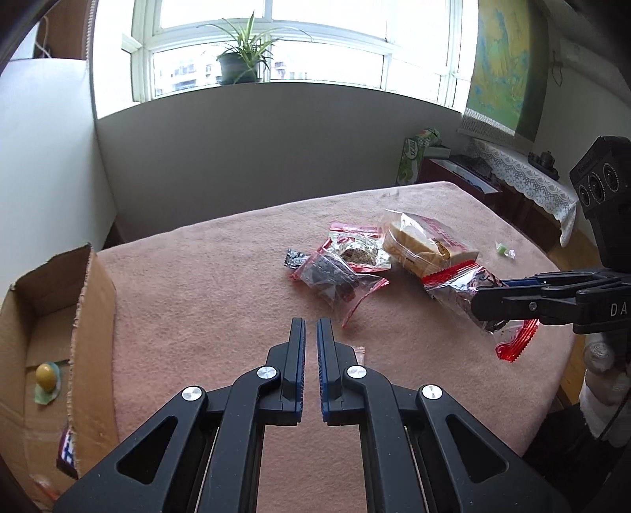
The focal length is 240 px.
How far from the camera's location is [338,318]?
0.685 ft

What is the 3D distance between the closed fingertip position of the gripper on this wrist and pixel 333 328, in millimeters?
78

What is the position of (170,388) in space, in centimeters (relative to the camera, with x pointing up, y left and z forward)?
(-9.6, 10.7, 14.4)

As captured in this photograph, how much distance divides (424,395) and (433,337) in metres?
0.152

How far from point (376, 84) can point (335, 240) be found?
175.5 cm

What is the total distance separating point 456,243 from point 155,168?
0.758 m

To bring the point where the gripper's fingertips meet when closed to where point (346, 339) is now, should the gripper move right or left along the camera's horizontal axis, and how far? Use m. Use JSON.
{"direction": "right", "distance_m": 0.029}

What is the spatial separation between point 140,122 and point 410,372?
0.795m

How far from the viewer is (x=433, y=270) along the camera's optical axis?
0.198 m

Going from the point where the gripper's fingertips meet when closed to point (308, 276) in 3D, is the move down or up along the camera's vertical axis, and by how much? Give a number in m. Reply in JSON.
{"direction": "up", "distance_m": 0.022}

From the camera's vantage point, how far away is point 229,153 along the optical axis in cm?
65.9

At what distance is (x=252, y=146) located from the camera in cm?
67.6

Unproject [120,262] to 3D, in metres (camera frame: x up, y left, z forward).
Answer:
(0.000, 0.245, 0.242)

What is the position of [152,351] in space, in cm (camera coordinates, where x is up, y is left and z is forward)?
(-7.6, 13.6, 16.7)

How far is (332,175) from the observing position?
866 millimetres

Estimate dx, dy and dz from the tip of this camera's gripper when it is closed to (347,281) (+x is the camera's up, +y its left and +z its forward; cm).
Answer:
(1.8, -3.1, 7.3)

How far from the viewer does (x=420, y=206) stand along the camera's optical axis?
380mm

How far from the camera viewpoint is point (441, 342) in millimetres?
188

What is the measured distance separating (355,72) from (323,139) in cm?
107.3

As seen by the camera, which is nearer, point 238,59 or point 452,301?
point 452,301

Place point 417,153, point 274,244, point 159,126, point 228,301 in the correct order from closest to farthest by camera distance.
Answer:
point 228,301
point 274,244
point 159,126
point 417,153

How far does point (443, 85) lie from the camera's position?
58.54 inches

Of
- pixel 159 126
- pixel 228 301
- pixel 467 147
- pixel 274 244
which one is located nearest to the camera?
pixel 228 301

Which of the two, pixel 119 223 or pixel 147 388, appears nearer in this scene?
pixel 147 388

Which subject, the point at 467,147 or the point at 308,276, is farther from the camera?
the point at 467,147

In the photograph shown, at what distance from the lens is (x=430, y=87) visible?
149.3cm

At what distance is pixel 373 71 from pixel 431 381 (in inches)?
74.69
